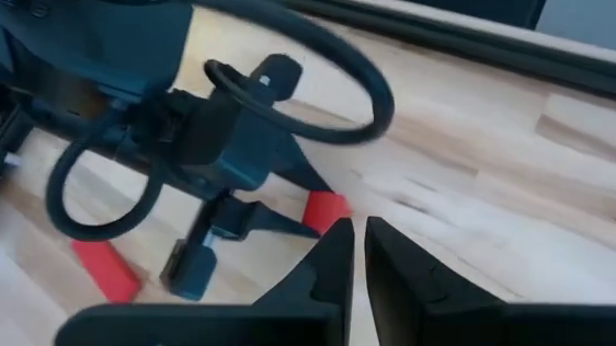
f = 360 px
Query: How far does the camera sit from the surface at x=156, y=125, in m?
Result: About 0.22 m
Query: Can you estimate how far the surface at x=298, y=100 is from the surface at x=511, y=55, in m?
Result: About 0.20 m
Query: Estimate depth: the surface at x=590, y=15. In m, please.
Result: About 0.81 m
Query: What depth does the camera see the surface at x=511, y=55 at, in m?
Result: About 0.30 m
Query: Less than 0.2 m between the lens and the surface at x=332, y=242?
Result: Yes
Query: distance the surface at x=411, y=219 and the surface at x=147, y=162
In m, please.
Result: About 0.21 m
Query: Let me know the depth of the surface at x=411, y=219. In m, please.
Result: About 0.30 m
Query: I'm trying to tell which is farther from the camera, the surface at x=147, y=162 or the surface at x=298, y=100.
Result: The surface at x=298, y=100
